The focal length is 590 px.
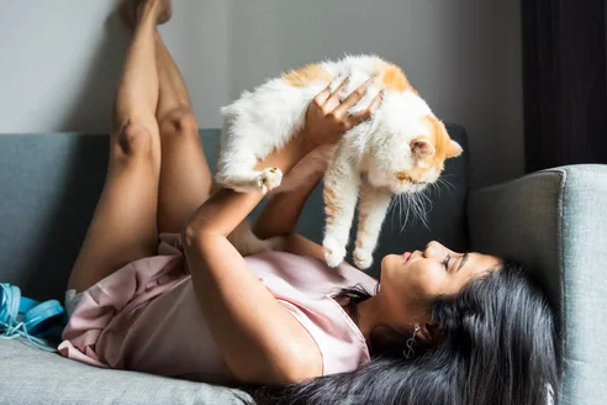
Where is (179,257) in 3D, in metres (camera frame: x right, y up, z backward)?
(-0.28, -0.12, -1.31)

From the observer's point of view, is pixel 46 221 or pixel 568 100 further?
pixel 46 221

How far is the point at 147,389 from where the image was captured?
91 cm

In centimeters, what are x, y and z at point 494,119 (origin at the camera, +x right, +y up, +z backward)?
(58, 25, -180)

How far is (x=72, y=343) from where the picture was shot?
1174 millimetres

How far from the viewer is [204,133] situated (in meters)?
1.67

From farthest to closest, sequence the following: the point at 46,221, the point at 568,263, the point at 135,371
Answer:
the point at 46,221
the point at 135,371
the point at 568,263

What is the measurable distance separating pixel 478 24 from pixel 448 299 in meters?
1.08

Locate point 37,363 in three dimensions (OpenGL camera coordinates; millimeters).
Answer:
(-470, -285, -1031)

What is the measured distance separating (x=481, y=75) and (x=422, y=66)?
0.18 metres

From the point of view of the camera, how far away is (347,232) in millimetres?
1064

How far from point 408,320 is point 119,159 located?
2.60 ft

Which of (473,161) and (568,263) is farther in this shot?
(473,161)

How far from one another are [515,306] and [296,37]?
1184 millimetres

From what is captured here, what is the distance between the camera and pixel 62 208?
5.32 ft

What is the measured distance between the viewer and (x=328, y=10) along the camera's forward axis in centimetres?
182

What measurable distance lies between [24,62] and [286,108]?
3.74 ft

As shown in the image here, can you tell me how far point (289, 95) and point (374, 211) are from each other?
27 cm

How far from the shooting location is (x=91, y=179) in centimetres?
163

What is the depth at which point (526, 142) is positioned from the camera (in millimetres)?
1713

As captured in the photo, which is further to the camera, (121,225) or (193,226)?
(121,225)

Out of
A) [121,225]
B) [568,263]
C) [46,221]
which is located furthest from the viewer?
[46,221]

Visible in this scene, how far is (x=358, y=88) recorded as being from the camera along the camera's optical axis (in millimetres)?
1025
